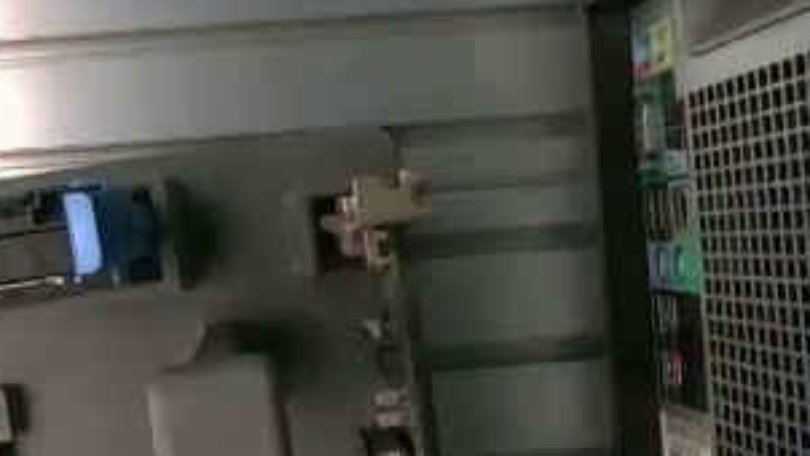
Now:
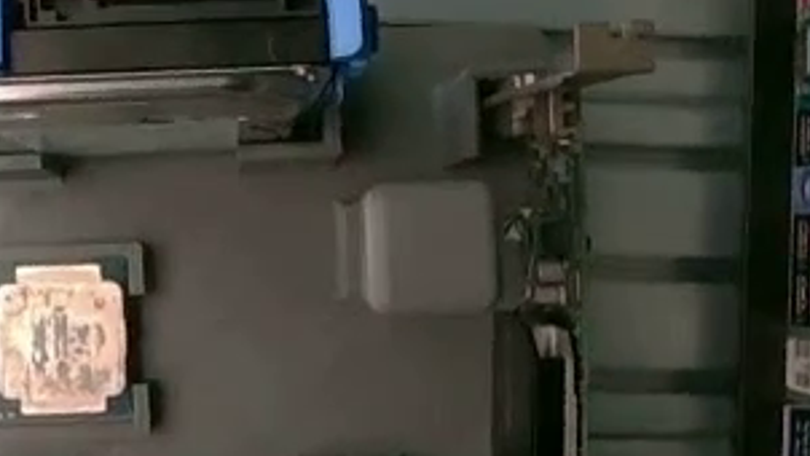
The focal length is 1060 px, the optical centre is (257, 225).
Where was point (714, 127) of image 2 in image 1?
[574, 203]
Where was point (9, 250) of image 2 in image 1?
out of view
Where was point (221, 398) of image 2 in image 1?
out of view
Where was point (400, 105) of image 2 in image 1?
[252, 221]
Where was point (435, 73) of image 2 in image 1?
[283, 184]
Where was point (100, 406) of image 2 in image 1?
out of view
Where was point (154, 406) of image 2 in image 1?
out of view
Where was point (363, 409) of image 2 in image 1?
out of view
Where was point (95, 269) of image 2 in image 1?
out of view
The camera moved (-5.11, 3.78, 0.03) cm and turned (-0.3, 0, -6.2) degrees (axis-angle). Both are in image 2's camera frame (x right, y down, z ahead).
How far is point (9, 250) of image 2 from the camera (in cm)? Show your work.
Match in image 1: out of view, so can't triangulate
Depth by eye ≈ 35.0 cm
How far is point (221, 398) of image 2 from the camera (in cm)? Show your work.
Match in image 1: out of view, so can't triangulate
Depth by eye ≈ 36.1 cm
